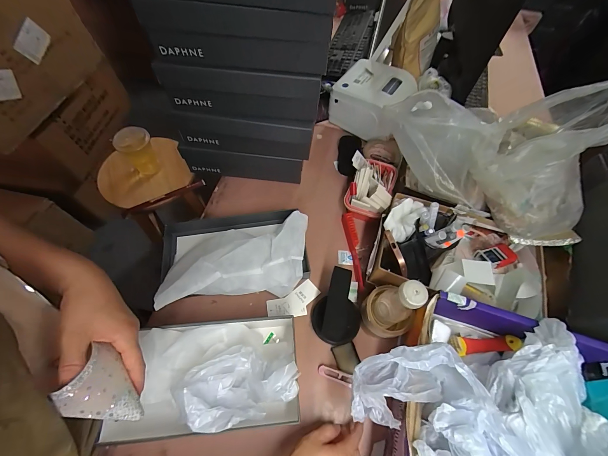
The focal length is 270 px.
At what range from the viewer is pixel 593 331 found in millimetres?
423

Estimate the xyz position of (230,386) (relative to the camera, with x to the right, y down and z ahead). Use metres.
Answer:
(-0.116, 0.250, 0.432)

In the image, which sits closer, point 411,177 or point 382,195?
point 382,195

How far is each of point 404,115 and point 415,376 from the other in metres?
0.48

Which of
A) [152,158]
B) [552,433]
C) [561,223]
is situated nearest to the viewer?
[552,433]

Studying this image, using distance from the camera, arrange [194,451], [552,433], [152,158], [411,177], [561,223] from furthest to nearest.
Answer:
[152,158]
[411,177]
[561,223]
[194,451]
[552,433]

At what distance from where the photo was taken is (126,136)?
28.88 inches

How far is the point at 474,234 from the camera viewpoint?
60.1 centimetres

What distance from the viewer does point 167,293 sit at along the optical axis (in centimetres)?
43.4

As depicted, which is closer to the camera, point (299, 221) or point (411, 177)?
point (299, 221)

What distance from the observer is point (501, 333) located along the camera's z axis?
470mm

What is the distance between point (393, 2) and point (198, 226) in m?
1.39

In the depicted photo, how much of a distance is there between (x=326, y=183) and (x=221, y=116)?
30.1 centimetres

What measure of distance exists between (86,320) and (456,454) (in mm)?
466

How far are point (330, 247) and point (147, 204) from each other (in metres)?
0.54

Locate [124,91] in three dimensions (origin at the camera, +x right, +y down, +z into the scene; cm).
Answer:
(-76.9, -58.3, 117.3)

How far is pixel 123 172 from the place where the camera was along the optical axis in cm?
83.2

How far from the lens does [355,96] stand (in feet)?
2.42

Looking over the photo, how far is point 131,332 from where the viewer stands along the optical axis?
31.6 centimetres

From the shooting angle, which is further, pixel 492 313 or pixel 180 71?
pixel 180 71

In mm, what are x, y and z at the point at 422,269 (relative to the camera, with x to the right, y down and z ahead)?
(250, 86, 576)

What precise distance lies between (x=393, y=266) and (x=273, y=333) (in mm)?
275

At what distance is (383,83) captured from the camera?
2.387 ft
